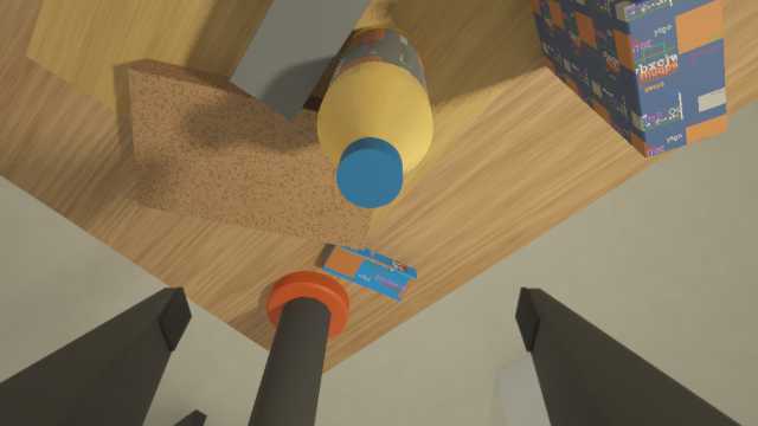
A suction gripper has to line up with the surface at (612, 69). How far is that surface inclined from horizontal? 90°
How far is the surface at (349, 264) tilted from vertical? 90°
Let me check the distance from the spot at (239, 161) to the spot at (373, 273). 17.5 cm
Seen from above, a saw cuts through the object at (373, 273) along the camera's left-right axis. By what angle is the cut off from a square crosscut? 66°
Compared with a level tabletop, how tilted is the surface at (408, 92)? 64°
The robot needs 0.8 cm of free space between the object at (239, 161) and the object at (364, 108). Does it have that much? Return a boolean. false
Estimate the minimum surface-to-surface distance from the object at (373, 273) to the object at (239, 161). 1.3 cm
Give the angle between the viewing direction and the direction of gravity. 32°
